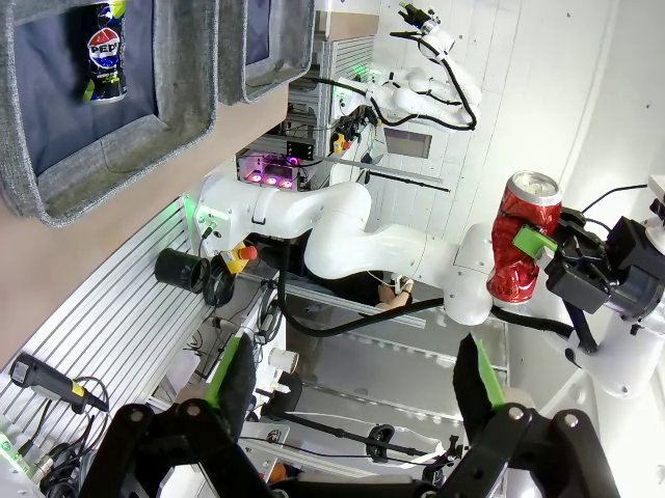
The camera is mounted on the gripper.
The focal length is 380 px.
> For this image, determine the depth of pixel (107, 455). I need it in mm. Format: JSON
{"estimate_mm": 78}
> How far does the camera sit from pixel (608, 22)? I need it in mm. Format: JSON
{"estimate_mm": 2025}
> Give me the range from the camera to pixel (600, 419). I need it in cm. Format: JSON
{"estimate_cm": 161.3}
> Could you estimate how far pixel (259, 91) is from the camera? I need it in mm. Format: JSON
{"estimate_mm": 583}
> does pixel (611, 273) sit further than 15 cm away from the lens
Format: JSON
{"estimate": true}
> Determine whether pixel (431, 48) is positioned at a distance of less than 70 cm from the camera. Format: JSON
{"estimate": false}
